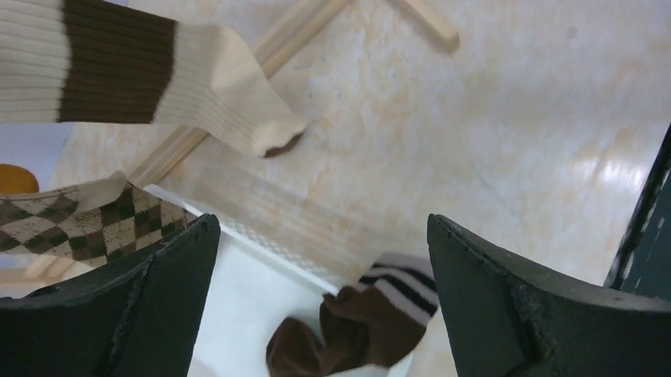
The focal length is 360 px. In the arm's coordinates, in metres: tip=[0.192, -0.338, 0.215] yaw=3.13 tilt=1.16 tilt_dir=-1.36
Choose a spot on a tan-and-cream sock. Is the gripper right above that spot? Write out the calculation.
Tan-and-cream sock: pixel (73, 58)
Where the gripper would land: (425, 246)
Gap right in the picture ≈ -0.128 m
Gap up in the picture ≈ 0.090 m
Picture right, in the arm's axes = (cos(yaw), sin(yaw)) = (cos(3.13), sin(3.13)) = (-1.000, 0.012)
Picture up, in the arm's axes = (-sin(yaw), cos(yaw)) = (-0.012, -1.000)
Move = gap right × picture right + gap up × picture up = -0.128 × (-1.000, 0.012) + 0.090 × (-0.012, -1.000) = (0.127, -0.092) m
New position = tip + move = (0.192, -0.338) + (0.127, -0.092) = (0.319, -0.430) m
Length of the move = √(0.127² + (-0.092)²) = 0.157 m
Lined up (within 0.02 m)? 0.157 ≥ 0.02, so no
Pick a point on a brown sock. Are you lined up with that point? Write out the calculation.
Brown sock: pixel (374, 318)
Where the gripper would land: (425, 246)
Gap right in the picture ≈ -0.018 m
Gap up in the picture ≈ -0.051 m
Picture right, in the arm's axes = (cos(yaw), sin(yaw)) = (cos(3.13), sin(3.13)) = (-1.000, 0.012)
Picture up, in the arm's axes = (-sin(yaw), cos(yaw)) = (-0.012, -1.000)
Move = gap right × picture right + gap up × picture up = -0.018 × (-1.000, 0.012) + (-0.051) × (-0.012, -1.000) = (0.019, 0.051) m
New position = tip + move = (0.192, -0.338) + (0.019, 0.051) = (0.211, -0.287) m
Length of the move = √(0.019² + 0.051²) = 0.054 m
Lined up (within 0.02 m)? 0.054 ≥ 0.02, so no
